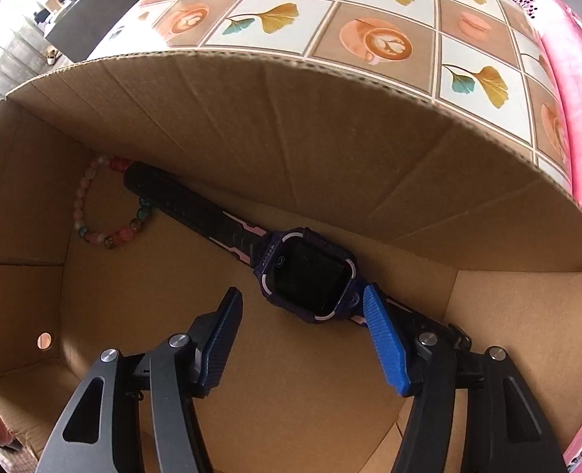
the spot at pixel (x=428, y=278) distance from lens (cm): 12.3
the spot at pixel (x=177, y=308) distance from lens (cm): 13.6
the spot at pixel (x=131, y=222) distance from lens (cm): 14.1
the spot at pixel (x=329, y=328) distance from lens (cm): 12.6
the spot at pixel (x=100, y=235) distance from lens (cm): 14.4
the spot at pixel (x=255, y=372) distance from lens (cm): 12.8
